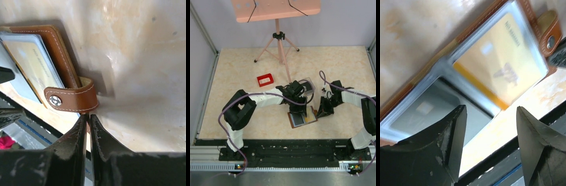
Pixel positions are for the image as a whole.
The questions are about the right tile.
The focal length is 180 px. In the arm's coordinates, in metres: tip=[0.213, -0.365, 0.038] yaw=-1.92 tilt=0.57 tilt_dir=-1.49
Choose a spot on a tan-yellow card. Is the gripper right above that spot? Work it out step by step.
Tan-yellow card: pixel (499, 68)
Where the gripper would land: (482, 101)
Error right in the image ≈ 0.018 m
Error up in the image ≈ 0.029 m
Image right, in the arm's axes = (cos(yaw), sin(yaw)) = (cos(-1.92), sin(-1.92)) = (-0.342, -0.940)
Image up, in the arm's axes = (-sin(yaw), cos(yaw)) = (0.940, -0.342)
Move = error right × image right + error up × image up = 0.018 × (-0.342, -0.940) + 0.029 × (0.940, -0.342) = (0.021, -0.027) m
Goal = tip + move = (0.213, -0.365) + (0.021, -0.027) = (0.234, -0.392) m
Distance to move = √(0.021² + (-0.027)²) = 0.034 m
Lined up (within 0.02 m)? 0.034 ≥ 0.02, so no
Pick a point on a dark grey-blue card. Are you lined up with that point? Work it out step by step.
Dark grey-blue card: pixel (422, 115)
Where the gripper would land: (482, 101)
Error right in the image ≈ -0.050 m
Error up in the image ≈ 0.006 m (measured in the arm's xy plane; from this camera angle, the point appears below the landing spot)
Image right, in the arm's axes = (cos(yaw), sin(yaw)) = (cos(-1.92), sin(-1.92)) = (-0.342, -0.940)
Image up, in the arm's axes = (-sin(yaw), cos(yaw)) = (0.940, -0.342)
Move = error right × image right + error up × image up = -0.050 × (-0.342, -0.940) + 0.006 × (0.940, -0.342) = (0.023, 0.045) m
Goal = tip + move = (0.213, -0.365) + (0.023, 0.045) = (0.236, -0.320) m
Distance to move = √(0.023² + 0.045²) = 0.051 m
Lined up (within 0.02 m)? 0.051 ≥ 0.02, so no
